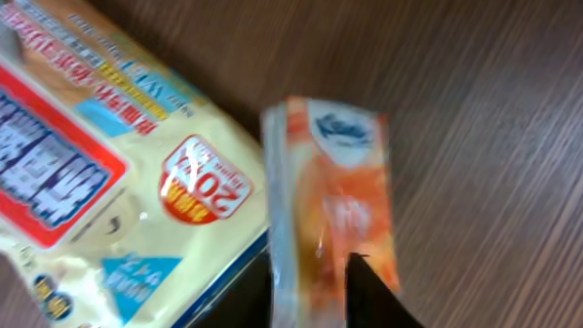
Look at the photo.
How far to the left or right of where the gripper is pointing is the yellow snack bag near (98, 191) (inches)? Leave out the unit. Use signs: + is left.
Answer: +3.5
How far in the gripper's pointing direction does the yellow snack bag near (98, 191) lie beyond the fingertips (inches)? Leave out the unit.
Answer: 1.6
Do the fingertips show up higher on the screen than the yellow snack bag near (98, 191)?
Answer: no
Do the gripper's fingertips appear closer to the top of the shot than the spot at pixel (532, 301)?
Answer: yes
